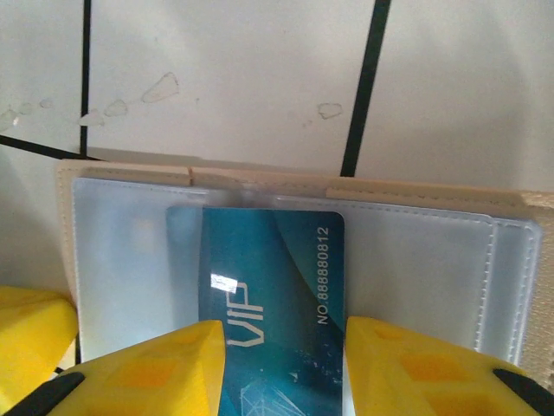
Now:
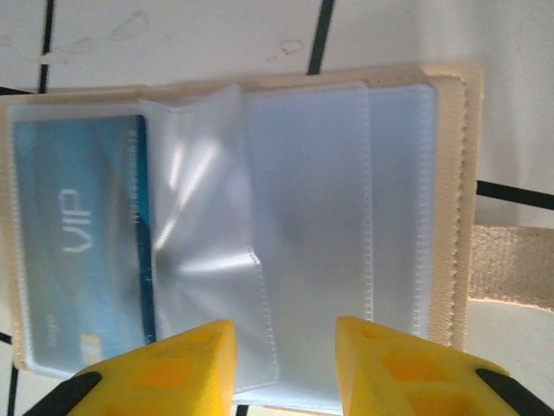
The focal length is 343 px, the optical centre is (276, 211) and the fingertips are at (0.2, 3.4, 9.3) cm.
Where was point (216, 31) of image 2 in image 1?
[248, 94]
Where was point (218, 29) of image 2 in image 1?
[250, 91]
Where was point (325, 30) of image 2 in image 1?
[367, 96]
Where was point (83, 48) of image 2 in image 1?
[117, 111]
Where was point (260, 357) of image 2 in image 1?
out of view
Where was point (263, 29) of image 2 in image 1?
[298, 91]
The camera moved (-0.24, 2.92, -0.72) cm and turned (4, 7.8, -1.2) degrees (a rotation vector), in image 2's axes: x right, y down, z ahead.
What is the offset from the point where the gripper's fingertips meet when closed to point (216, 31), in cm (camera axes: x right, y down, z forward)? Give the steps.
Match in image 1: (248, 94)
Lens distortion: small
With the camera's turn undone = (248, 94) rotated by (-4, -7.8, 1.2) degrees = (204, 117)
Parallax in y = 117 - 31 = 86 px
Pixels from centre = 117 - 211 = -94 px
Depth = (focal length · move down - pixels from centre · move ahead) / parallax = (343 · 2.92 - (-94) · (-0.72)) / 86 = (1001.56 - 67.68) / 86 = 933.88 / 86 = 10.9 cm
Right of the camera = (x - centre x) · depth / focal length = (216 - 276) · 10.9 / 343 = -1.9 cm
Down from the camera = (y - centre y) · depth / focal length = (31 - 211) · 10.9 / 343 = -5.7 cm
From the fingertips = (right, down, depth) - fingertips = (-1.9, -5.7, 10.9) - (0.2, 3.4, 9.3) = (-2.1, -9.1, 1.6) cm
Between the fingers? no
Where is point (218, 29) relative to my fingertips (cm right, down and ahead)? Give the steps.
Match in image 1: (250, 91)
Lens distortion: small
With the camera's turn undone = (250, 91) rotated by (-4, -7.8, 1.2) degrees = (206, 114)
Parallax in y = 114 - 29 = 85 px
Pixels from centre = 114 - 211 = -97 px
Depth = (focal length · move down - pixels from centre · move ahead) / parallax = (343 · 2.92 - (-97) · (-0.72)) / 85 = (1001.56 - 69.84) / 85 = 931.72 / 85 = 11.0 cm
Right of the camera = (x - centre x) · depth / focal length = (218 - 276) · 11.0 / 343 = -1.9 cm
Down from the camera = (y - centre y) · depth / focal length = (29 - 211) · 11.0 / 343 = -5.8 cm
From the fingertips = (right, down, depth) - fingertips = (-1.9, -5.8, 11.0) - (0.2, 3.4, 9.3) = (-2.1, -9.2, 1.7) cm
Between the fingers? no
